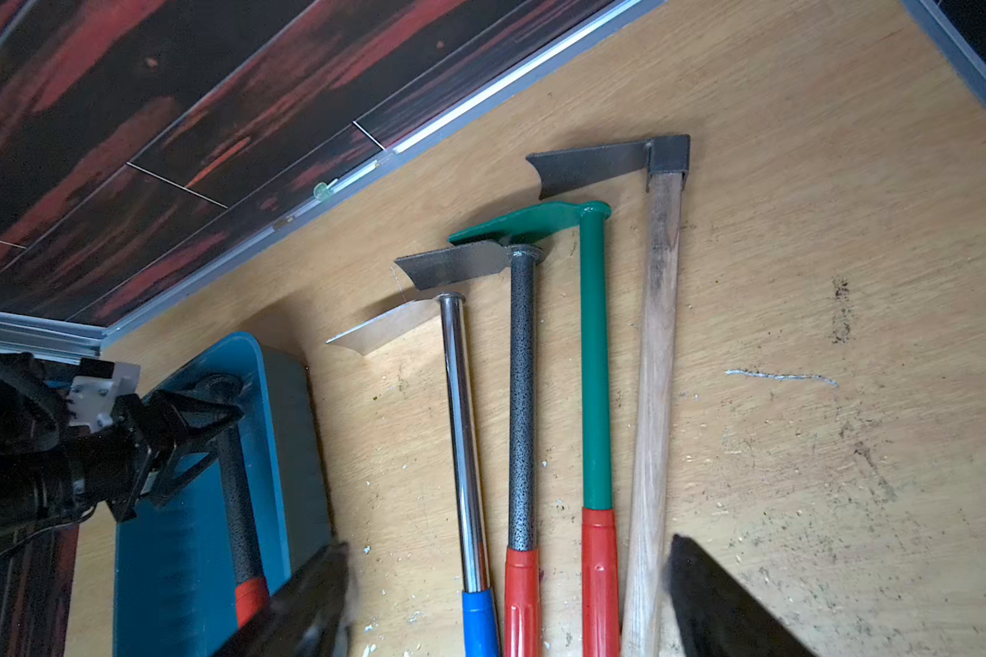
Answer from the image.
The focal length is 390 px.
Operator: Which way does the grey speckled blade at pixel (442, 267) slide in the picture if it's pulled away from the red grip at pixel (600, 528), left or right?
Robot: left
Operator: To shift a zoomed-in viewing window from the grey speckled blade over to the red grip at pixel (600, 528), would the window move left or right?
Robot: right
